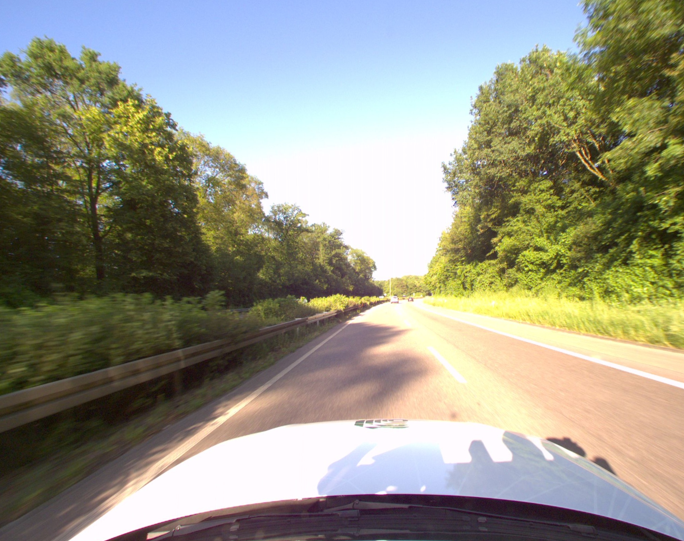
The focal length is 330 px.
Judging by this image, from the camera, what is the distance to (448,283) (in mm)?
65886

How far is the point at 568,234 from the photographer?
19288 mm

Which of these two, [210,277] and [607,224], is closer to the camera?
[607,224]

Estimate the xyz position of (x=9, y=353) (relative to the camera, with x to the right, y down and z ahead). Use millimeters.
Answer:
(-3064, 785, 3356)

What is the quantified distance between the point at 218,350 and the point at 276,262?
2723 inches

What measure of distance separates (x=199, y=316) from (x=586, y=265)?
1935 cm

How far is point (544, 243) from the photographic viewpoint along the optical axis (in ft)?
72.4

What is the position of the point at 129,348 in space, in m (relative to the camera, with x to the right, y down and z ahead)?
(-2.69, 1.00, 4.45)

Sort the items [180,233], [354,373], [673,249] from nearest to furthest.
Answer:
[354,373] → [673,249] → [180,233]

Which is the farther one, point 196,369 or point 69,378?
point 196,369

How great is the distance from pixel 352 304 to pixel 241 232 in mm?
47670

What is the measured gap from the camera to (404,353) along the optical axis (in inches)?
336

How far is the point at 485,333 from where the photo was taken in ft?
41.3

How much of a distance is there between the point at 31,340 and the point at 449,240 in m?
48.5

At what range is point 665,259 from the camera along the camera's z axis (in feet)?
41.5

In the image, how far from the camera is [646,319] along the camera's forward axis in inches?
370

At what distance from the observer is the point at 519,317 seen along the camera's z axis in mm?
18569

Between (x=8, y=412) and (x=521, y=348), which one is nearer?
(x=8, y=412)

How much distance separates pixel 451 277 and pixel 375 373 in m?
58.2

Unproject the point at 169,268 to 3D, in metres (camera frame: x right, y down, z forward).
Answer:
(-15.01, -0.03, 30.89)

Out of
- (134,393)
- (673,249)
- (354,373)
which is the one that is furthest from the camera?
(673,249)

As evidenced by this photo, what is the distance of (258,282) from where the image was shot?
185 ft

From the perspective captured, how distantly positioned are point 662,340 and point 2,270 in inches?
1377
